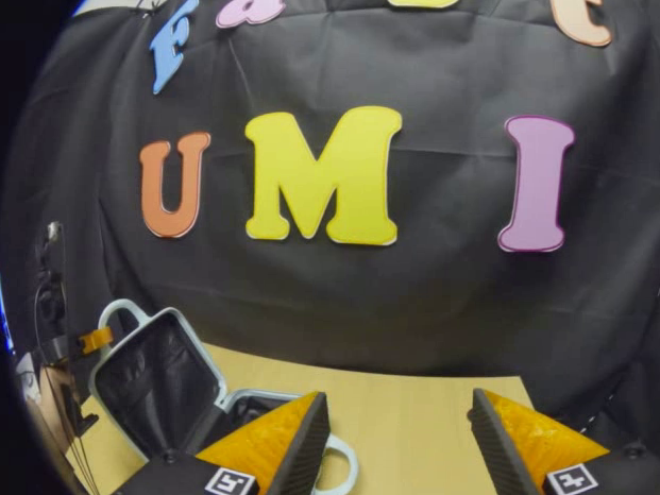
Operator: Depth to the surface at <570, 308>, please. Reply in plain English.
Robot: The distance between the lens and the surface at <570, 308> is 643 millimeters.
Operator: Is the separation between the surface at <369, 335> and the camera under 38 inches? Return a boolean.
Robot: True
